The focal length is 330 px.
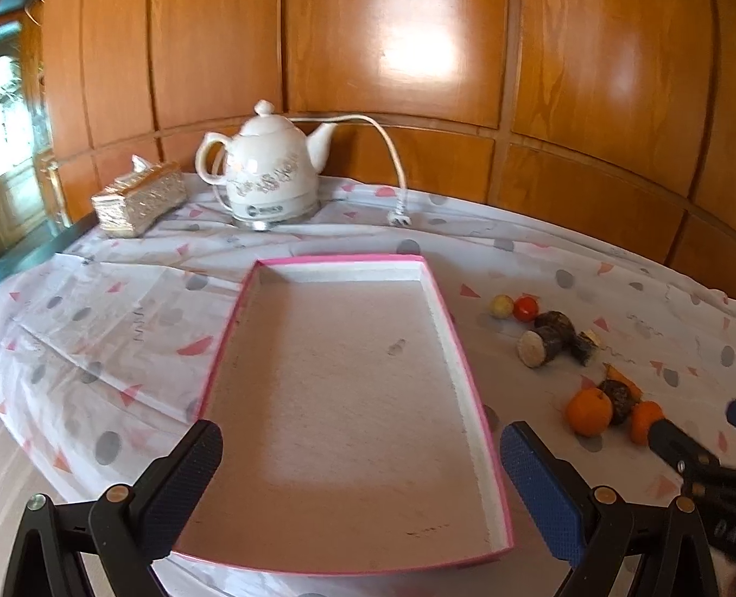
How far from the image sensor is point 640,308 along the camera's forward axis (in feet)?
1.189

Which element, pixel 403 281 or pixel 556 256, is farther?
pixel 556 256

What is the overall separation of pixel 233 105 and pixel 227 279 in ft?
1.407

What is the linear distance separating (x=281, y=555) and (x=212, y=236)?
43.5 centimetres

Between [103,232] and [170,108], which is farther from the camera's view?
[170,108]

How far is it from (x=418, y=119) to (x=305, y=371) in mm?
446

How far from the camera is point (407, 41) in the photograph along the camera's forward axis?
0.412 meters

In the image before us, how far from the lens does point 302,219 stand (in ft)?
1.672

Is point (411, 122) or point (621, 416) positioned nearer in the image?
point (621, 416)

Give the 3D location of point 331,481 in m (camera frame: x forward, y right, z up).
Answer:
(0.188, -0.023, -0.115)

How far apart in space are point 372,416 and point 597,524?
19.0cm

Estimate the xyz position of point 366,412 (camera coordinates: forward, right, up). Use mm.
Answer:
(233, -1, -83)

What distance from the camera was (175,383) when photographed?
0.807 ft

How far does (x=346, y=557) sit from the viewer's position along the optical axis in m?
0.147

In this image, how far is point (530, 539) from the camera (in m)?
0.152

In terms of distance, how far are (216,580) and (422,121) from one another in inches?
24.30

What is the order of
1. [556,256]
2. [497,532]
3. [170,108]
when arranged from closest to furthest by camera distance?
[497,532]
[556,256]
[170,108]

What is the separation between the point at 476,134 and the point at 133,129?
824 mm

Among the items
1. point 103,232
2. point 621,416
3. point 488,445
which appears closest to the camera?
point 488,445

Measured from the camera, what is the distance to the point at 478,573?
0.138 m

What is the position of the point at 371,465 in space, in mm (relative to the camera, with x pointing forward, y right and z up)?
(198, 3, -108)

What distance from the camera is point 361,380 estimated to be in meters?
0.256

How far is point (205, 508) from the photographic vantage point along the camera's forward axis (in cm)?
16.2
